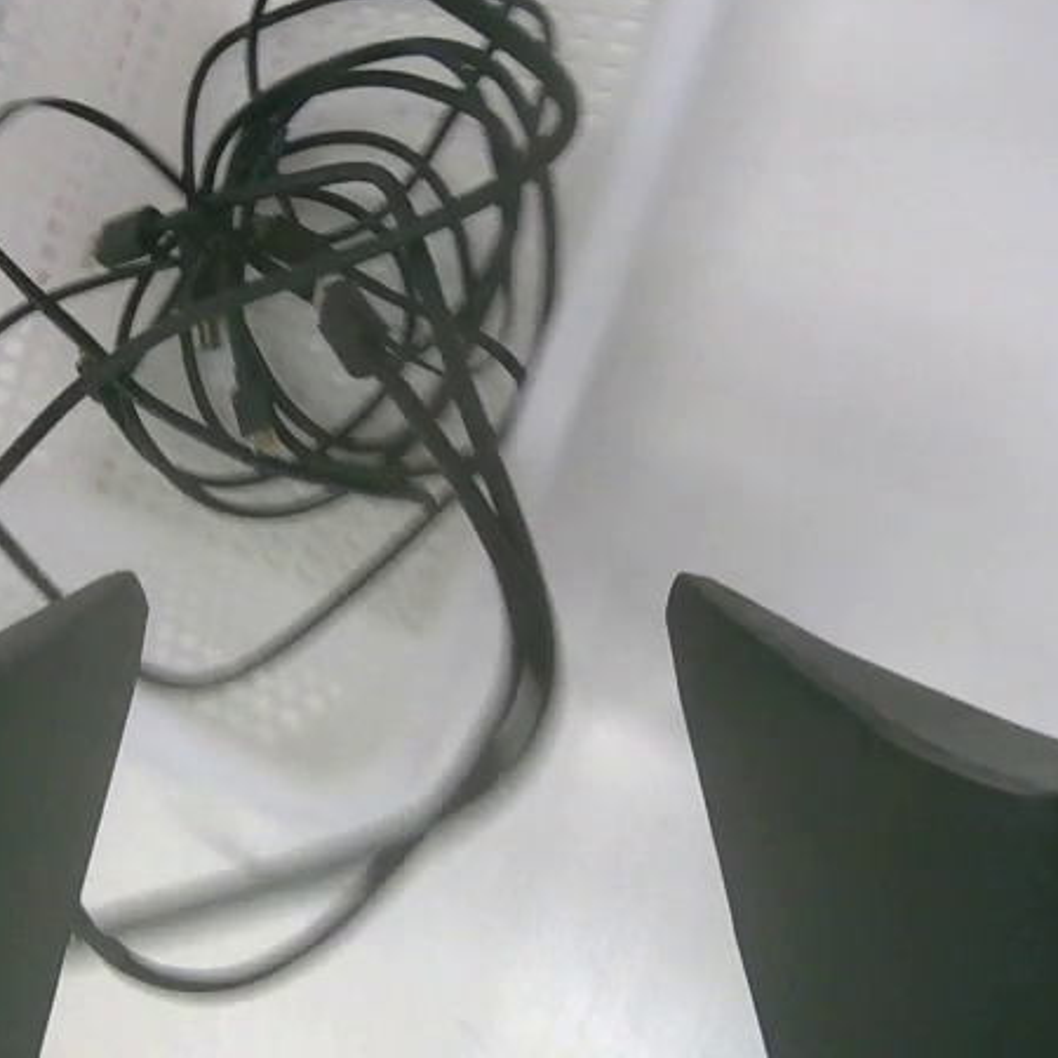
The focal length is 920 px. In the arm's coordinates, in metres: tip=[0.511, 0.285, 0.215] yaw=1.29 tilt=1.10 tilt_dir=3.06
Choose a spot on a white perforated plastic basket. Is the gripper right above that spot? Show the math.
White perforated plastic basket: at (99, 17)
Where the gripper would land: (599, 644)
Offset right in the image ≈ -0.177 m
Offset up in the image ≈ 0.250 m
Image right, in the arm's axes = (cos(yaw), sin(yaw)) = (cos(1.29), sin(1.29)) = (0.277, 0.961)
Image up, in the arm's axes = (-sin(yaw), cos(yaw)) = (-0.961, 0.277)
Move = offset right × image right + offset up × image up = -0.177 × (0.277, 0.961) + 0.250 × (-0.961, 0.277) = (-0.289, -0.101) m
New position = tip + move = (0.511, 0.285) + (-0.289, -0.101) = (0.222, 0.184) m
Distance to move = √((-0.289)² + (-0.101)²) = 0.306 m
Lined up (within 0.02 m)? 0.306 ≥ 0.02, so no
